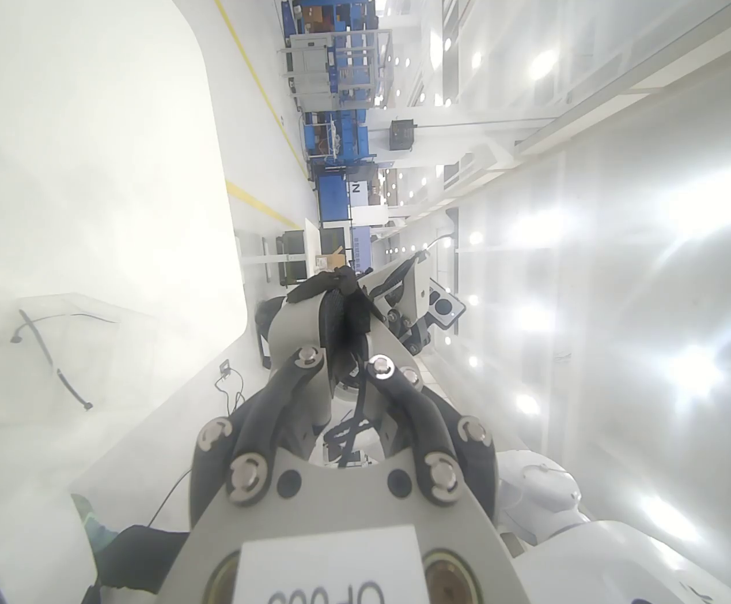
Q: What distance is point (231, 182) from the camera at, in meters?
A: 1.91 meters
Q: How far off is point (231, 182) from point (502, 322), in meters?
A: 5.20 meters
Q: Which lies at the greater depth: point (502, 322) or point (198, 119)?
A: point (502, 322)
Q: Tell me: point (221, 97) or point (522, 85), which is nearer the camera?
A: point (221, 97)
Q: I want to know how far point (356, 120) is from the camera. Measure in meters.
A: 4.98 meters
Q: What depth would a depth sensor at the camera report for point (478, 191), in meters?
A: 5.87 meters
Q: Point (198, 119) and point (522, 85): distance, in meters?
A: 5.95 meters
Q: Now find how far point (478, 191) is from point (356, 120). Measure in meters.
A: 3.04 meters
